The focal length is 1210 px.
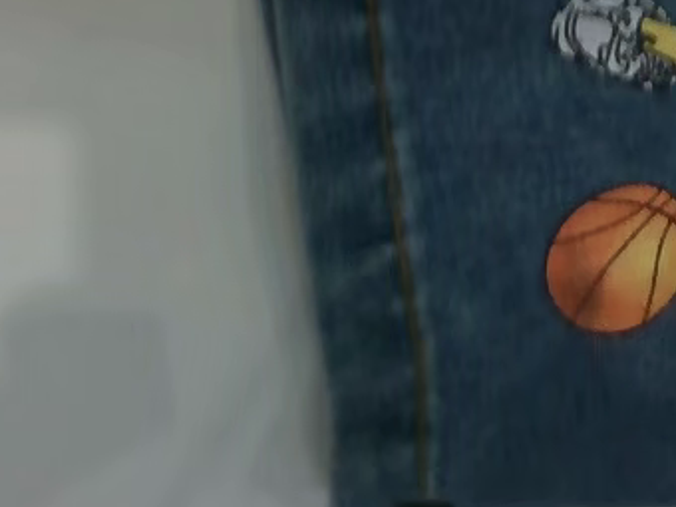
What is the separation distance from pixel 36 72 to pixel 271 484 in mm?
86

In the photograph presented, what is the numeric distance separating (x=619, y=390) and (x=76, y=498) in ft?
0.33

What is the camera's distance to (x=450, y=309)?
0.21 meters

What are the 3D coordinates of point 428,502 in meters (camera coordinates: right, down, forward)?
(0.016, 0.043, 0.211)

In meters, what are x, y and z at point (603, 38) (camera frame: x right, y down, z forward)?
(0.045, -0.036, 0.213)

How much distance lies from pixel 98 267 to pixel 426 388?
61 mm

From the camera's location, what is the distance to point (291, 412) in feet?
0.73

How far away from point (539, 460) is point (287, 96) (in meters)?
0.08

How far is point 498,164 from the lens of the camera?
0.687ft

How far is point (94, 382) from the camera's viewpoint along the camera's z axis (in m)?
0.21

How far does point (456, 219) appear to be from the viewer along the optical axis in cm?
20.6

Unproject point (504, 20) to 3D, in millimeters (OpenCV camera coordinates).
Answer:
(28, -39, 209)

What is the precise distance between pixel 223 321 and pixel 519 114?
0.206 ft

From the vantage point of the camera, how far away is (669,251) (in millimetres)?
221

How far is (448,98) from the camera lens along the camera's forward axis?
0.21 meters

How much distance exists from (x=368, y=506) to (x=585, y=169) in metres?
0.07

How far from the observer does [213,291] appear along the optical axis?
0.710ft

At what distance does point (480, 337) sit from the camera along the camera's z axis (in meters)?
0.21
